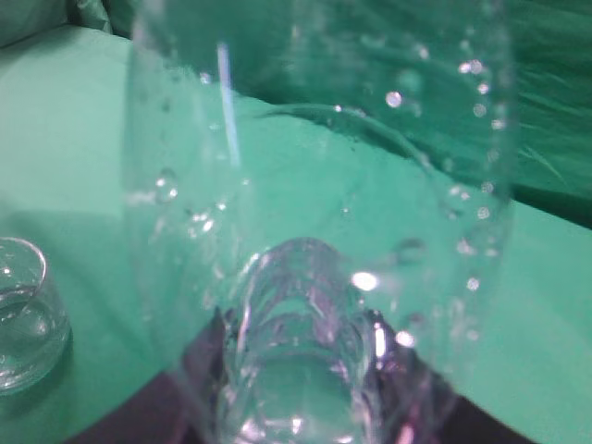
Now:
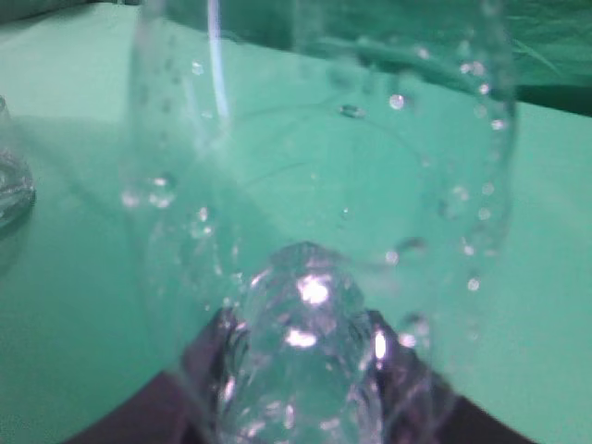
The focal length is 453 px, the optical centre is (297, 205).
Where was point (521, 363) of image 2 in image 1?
out of view
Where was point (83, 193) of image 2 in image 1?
[115, 324]
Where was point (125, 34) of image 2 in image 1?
[120, 81]
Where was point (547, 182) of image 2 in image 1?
[558, 320]
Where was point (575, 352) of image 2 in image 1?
out of view
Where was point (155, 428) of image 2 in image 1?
on the gripper
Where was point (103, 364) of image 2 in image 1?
out of view
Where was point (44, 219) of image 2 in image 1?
[81, 362]
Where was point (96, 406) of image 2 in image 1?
out of view
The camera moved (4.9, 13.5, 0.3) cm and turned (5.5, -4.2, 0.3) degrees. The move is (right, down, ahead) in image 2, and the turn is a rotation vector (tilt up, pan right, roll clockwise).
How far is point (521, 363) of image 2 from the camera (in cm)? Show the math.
Same point in image 1: out of view, so can't triangulate
Depth ≈ 21.0 cm
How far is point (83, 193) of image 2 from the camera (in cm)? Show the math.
Same point in image 1: (115, 324)
Lens distortion: small
With the camera's turn undone = (115, 324) rotated by (-5.5, 4.2, -0.3) degrees = (148, 369)
Disparity in y = 369 − 193 = 176 px
Pixels from centre = 369 − 205 = 164 px
Depth = (focal length × move down − pixels from centre × move ahead) ÷ disparity = (453 × 13.5 − 164 × 0.3) ÷ 176 = (6115.5 − 49.2) ÷ 176 = 6066.3 ÷ 176 = 34.5 cm
